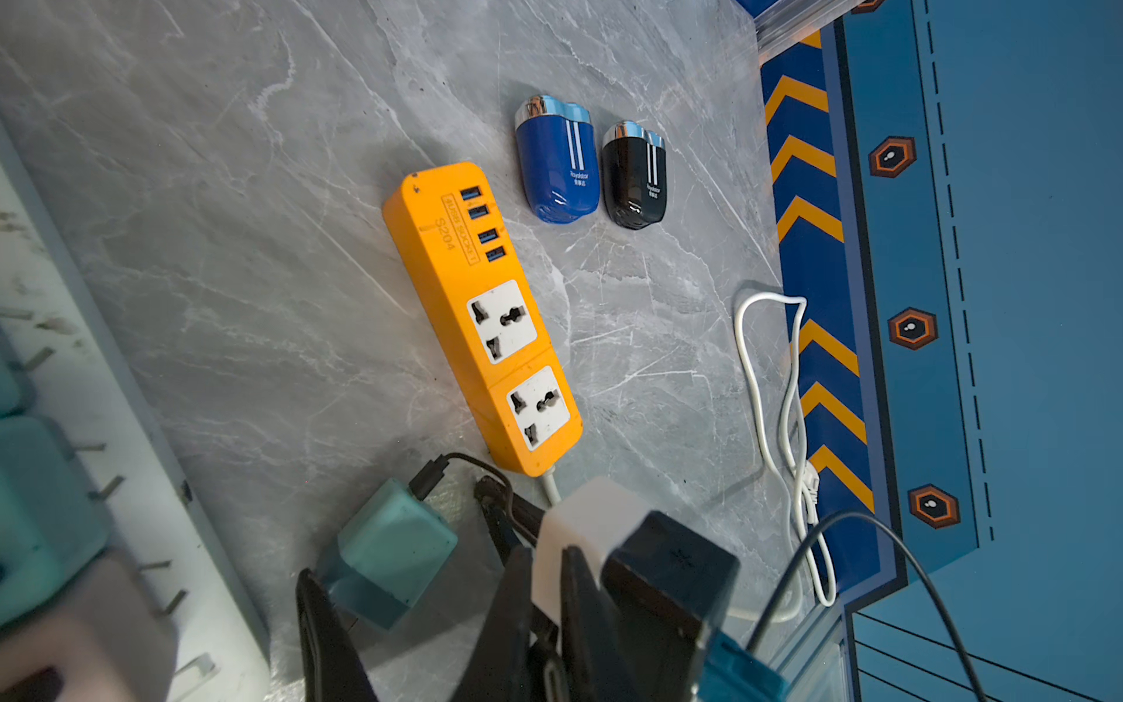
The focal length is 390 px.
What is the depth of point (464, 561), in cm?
22.0
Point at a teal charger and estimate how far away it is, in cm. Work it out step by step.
Position in the image: (380, 564)
Edges: (358, 512), (436, 574)
Apparent size = sqrt((436 - 358)^2 + (574 - 512)^2) = 100 px
Physical size: about 4.5 cm
Distance from the camera = focal length * physical size / apparent size = 390 * 4.5 / 100 = 17.6 cm
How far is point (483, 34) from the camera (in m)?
0.254
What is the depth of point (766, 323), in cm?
47.1
